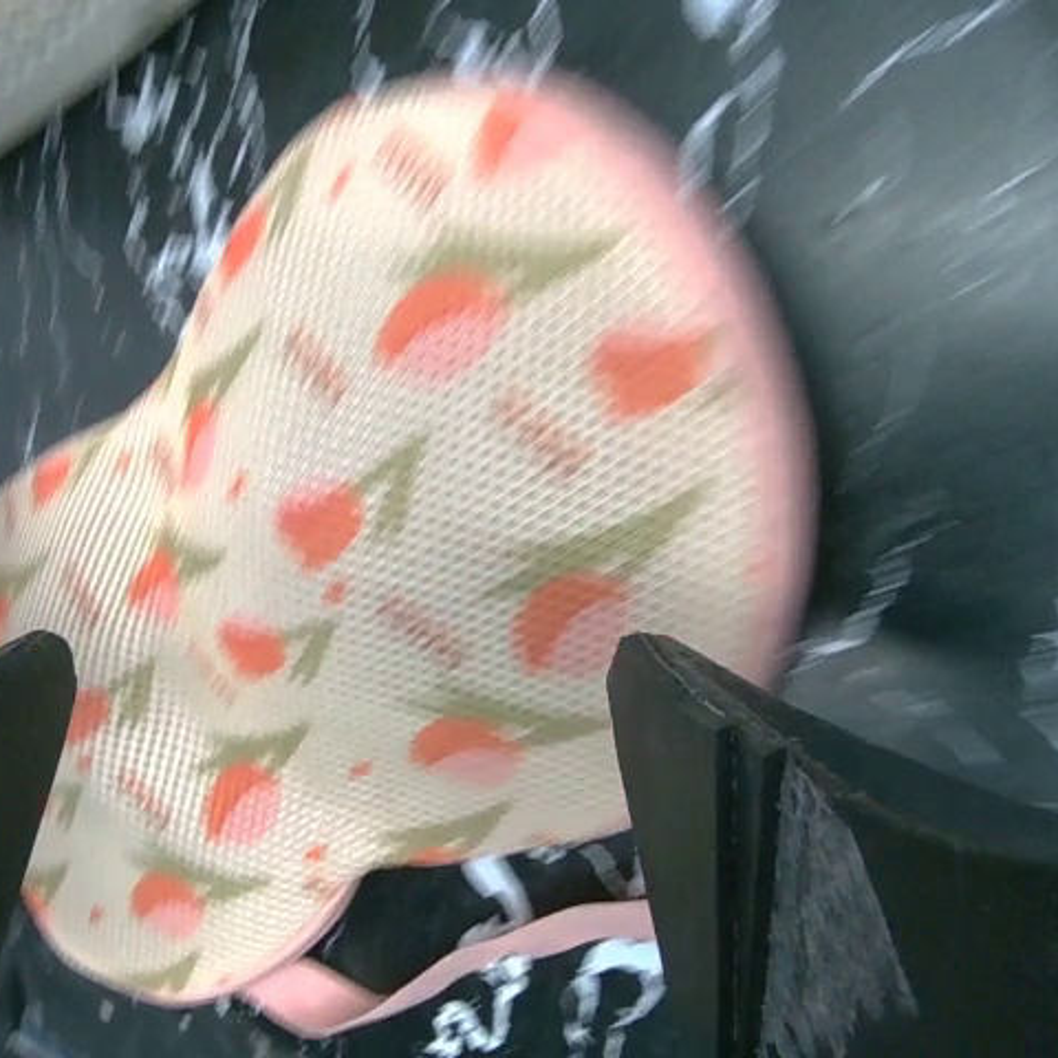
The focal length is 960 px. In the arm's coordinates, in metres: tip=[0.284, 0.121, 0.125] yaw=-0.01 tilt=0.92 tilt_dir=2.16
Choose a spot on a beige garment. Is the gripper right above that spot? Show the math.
Beige garment: pixel (450, 472)
Where the gripper would land: (515, 584)
Offset right in the image ≈ -0.012 m
Offset up in the image ≈ 0.023 m
Image right, in the arm's axes = (cos(yaw), sin(yaw)) = (cos(-0.01), sin(-0.01)) = (1.000, -0.010)
Image up, in the arm's axes = (-sin(yaw), cos(yaw)) = (0.010, 1.000)
Move = offset right × image right + offset up × image up = -0.012 × (1.000, -0.010) + 0.023 × (0.010, 1.000) = (-0.012, 0.023) m
Goal = tip + move = (0.284, 0.121) + (-0.012, 0.023) = (0.272, 0.144) m
Length of the move = √((-0.012)² + 0.023²) = 0.026 m
Lined up (within 0.02 m)? 0.026 ≥ 0.02, so no
